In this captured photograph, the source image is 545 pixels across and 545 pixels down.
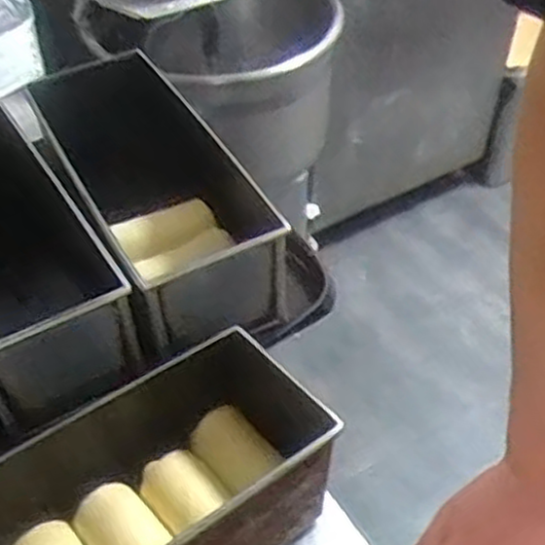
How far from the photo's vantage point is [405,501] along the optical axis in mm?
1706

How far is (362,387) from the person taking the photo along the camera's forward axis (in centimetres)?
182.1

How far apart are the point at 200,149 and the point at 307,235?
109.4 cm

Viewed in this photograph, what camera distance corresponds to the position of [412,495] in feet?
5.652

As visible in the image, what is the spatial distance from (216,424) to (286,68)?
2.912 feet

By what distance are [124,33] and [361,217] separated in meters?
1.095

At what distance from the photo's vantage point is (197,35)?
56.20 inches

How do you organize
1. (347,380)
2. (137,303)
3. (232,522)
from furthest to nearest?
(347,380)
(137,303)
(232,522)

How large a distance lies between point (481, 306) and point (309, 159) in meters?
0.784

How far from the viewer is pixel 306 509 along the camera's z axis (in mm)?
601

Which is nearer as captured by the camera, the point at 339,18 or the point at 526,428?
the point at 526,428

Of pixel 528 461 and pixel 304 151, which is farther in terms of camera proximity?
pixel 304 151

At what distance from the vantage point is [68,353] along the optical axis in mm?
583

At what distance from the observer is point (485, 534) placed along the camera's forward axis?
526mm

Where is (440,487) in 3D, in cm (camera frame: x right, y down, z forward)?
(38.6, 49.4, 175.3)

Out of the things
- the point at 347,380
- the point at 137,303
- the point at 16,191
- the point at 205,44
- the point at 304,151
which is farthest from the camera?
the point at 347,380

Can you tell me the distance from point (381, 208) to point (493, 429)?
29.11 inches

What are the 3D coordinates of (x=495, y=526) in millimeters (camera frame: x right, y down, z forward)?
(154, 176, 525)

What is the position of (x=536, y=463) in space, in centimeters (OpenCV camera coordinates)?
(18.1, 13.1, 52.3)

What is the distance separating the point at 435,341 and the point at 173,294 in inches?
59.32

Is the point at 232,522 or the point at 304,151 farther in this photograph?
the point at 304,151

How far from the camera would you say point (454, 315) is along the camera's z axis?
2098mm

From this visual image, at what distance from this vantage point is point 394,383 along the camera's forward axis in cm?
187.0
